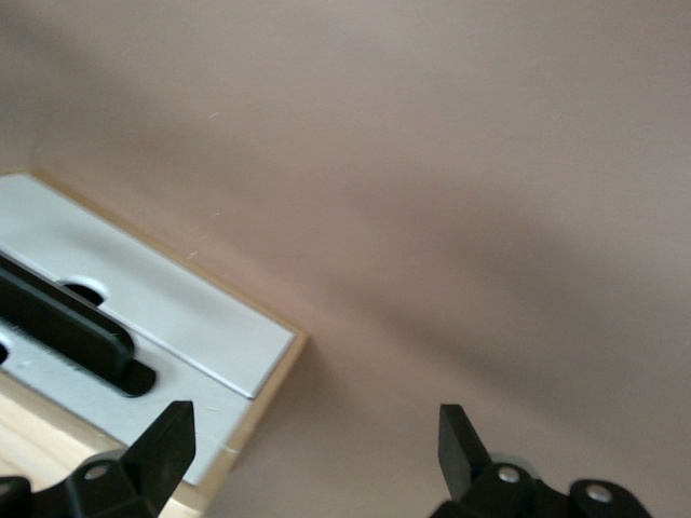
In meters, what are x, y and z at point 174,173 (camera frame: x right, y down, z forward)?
(-0.163, -0.082, 0.391)

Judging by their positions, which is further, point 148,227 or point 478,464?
point 148,227

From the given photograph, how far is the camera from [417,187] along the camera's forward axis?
1.134ft

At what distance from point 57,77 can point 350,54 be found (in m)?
0.279

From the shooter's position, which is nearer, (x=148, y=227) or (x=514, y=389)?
(x=514, y=389)

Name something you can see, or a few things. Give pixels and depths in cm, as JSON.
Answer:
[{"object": "panel", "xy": [151, 314], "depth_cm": 33.4}]

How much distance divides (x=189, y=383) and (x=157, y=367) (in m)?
0.026

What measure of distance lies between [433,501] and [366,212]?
337mm

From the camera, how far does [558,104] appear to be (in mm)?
302

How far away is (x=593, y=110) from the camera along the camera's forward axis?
0.298 metres

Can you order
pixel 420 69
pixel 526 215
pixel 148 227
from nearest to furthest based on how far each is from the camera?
pixel 420 69 → pixel 526 215 → pixel 148 227

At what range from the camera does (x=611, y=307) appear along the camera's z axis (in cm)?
34.5

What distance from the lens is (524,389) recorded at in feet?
1.278

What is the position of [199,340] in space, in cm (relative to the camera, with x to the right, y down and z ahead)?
(-12.0, 6.4, 33.5)

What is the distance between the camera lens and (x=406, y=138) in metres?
0.334

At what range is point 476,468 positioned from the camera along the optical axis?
0.111m

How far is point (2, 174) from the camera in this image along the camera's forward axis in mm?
407

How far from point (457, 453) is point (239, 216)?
0.317m
